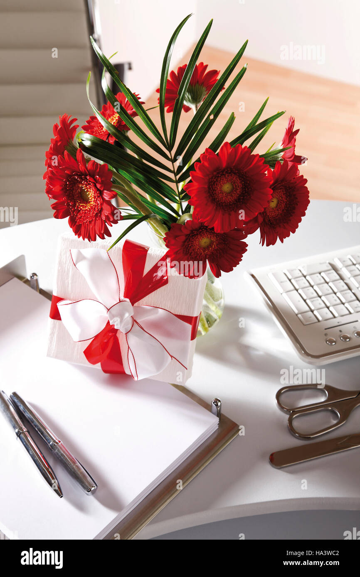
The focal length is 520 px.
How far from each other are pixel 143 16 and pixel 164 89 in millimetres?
2225

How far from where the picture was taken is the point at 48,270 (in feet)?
2.83

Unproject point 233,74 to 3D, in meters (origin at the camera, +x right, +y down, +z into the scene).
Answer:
(0.29, -1.18, 2.85)

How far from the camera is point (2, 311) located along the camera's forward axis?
752 millimetres

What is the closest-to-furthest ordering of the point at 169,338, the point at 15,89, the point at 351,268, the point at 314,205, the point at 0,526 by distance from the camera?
the point at 0,526, the point at 169,338, the point at 351,268, the point at 314,205, the point at 15,89

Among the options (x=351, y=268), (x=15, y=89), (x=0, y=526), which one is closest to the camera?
(x=0, y=526)

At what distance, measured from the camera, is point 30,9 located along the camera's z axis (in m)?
1.30

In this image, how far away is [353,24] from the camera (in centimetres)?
306

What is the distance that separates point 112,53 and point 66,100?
1.28m

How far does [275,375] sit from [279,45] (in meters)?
3.11

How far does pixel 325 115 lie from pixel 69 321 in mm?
2684

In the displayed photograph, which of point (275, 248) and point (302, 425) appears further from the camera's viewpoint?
point (275, 248)

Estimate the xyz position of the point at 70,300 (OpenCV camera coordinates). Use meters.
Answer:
(-0.14, 0.02, 0.67)

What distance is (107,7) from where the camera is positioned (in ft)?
7.67

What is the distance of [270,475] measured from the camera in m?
0.59

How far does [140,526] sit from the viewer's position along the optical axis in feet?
1.75

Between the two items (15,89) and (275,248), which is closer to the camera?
(275,248)

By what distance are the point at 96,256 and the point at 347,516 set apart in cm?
49

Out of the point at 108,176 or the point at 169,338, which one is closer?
the point at 108,176

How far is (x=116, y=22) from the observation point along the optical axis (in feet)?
7.86

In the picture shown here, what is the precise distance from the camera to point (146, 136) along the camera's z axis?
61 centimetres

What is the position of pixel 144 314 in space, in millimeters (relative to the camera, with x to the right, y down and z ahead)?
(-44, 32, 636)

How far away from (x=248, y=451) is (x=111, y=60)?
2425 millimetres
